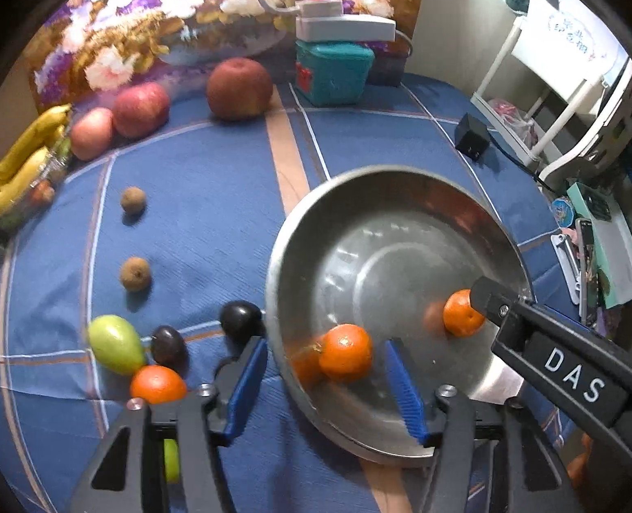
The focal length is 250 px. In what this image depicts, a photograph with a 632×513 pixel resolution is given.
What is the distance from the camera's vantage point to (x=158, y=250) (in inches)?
6.98

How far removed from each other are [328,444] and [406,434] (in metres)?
0.06

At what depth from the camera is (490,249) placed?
20.2cm

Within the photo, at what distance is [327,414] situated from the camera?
0.404ft

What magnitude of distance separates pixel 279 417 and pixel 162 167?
250 mm

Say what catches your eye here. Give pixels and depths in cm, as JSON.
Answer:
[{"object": "steel bowl", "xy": [277, 249], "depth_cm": 15.5}, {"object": "green fruit", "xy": [114, 348], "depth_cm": 11.5}, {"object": "teal box", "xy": [333, 71], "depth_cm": 23.2}]

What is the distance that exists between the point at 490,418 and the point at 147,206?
0.905ft

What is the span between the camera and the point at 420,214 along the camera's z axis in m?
0.22

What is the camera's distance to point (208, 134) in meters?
0.24

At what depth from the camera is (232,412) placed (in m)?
0.06

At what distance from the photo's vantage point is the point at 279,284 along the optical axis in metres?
0.15

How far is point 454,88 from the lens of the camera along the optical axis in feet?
1.32

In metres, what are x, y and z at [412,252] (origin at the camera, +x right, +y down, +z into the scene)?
(0.083, -0.004, 0.205)

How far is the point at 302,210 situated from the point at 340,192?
0.121ft

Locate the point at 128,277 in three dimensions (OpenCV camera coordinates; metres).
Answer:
(-0.138, 0.012, 0.146)

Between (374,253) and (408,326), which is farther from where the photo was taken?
(374,253)

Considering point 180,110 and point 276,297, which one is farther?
point 180,110

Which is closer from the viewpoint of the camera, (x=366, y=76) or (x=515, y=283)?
(x=515, y=283)
